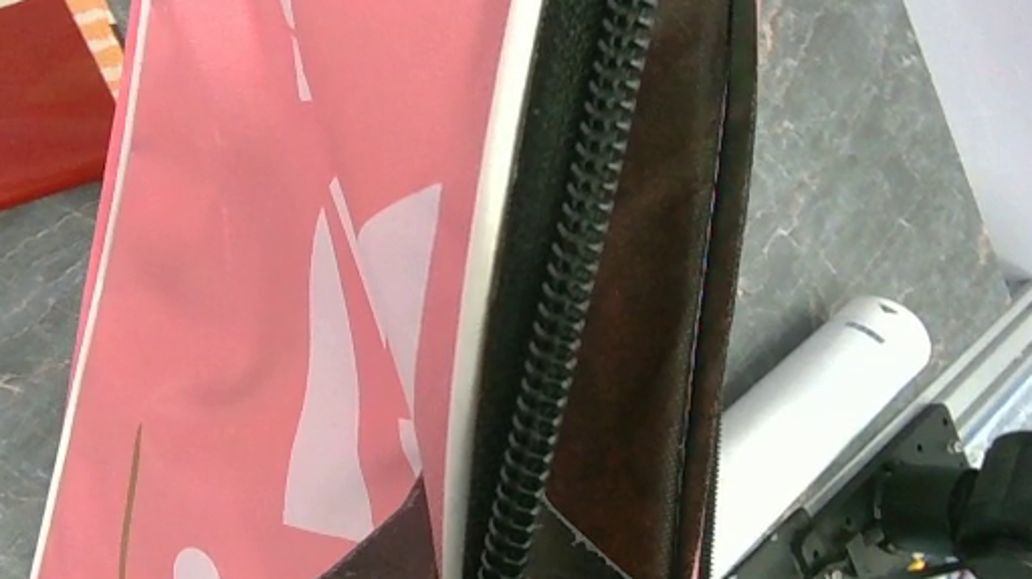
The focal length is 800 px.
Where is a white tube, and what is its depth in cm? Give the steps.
Pixel: (814, 402)
Endpoints: (751, 388), (830, 463)
Apparent size = √((830 − 751)² + (463 − 388)²) = 109 px
Physical size ≈ 6.5 cm
Depth = focal length × physical size ÷ apparent size = 800 × 6.5 ÷ 109 = 47.7 cm
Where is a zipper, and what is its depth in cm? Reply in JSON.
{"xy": [600, 144], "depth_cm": 7.6}
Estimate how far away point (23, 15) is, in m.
0.33
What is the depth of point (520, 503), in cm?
8.1
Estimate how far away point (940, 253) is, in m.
0.65
